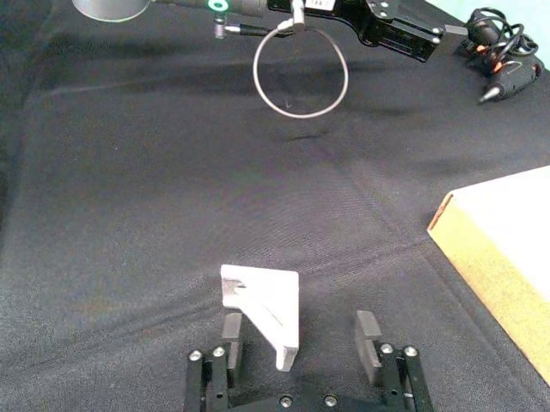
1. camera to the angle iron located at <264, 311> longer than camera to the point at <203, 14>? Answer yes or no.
No.
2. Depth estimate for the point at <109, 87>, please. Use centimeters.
Roughly 33.5 centimeters from the viewpoint.
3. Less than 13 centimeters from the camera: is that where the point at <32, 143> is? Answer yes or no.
No.
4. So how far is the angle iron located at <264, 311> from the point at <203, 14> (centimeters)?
Around 44.1 centimeters, point to point.
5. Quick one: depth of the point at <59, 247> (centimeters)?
The camera is 21.3 centimeters from the point at <59, 247>.
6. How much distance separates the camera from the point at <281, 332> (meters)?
Depth: 0.155 meters.
